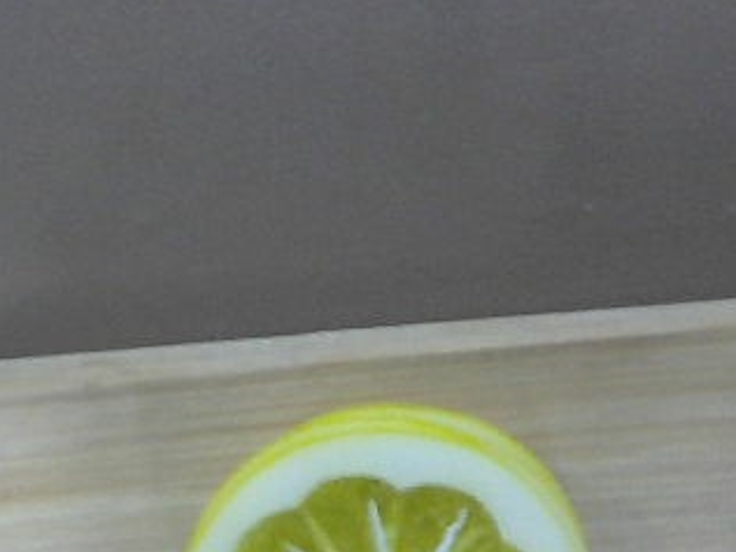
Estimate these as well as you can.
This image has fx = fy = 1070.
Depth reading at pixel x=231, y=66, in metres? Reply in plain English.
Approximately 0.181 m.

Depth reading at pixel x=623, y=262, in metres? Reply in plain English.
Approximately 0.192 m.

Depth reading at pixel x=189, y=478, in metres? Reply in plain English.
Approximately 0.176 m.

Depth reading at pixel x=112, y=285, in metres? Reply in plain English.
Approximately 0.185 m.

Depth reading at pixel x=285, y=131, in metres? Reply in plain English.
Approximately 0.184 m.

